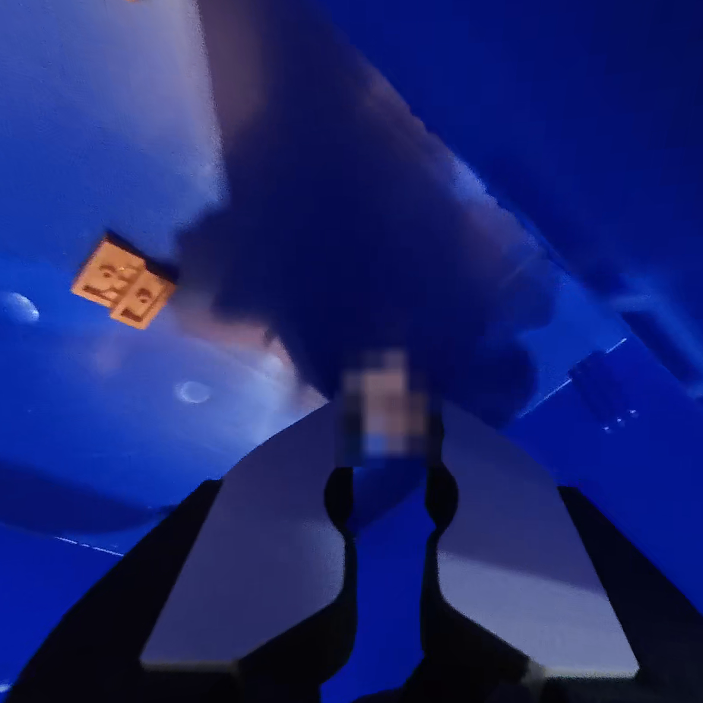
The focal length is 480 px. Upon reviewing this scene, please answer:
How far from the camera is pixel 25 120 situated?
10.3 cm

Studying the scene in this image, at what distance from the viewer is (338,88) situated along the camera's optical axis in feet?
0.327

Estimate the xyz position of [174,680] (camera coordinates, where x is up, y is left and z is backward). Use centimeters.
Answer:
(-4.2, 2.3, -5.7)

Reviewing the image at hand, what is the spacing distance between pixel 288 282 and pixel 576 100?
3.15 inches

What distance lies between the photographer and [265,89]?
10.0 cm

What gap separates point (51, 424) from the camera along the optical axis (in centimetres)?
14.6

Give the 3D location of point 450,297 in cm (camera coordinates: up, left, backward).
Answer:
(1.2, -2.6, -12.5)

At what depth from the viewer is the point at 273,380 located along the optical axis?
0.139m

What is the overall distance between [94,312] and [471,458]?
9.6 centimetres

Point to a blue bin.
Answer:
[623, 110]

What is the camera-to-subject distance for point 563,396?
143 mm

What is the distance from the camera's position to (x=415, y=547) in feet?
0.526

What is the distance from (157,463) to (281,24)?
0.123 meters

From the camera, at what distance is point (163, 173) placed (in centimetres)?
10.8
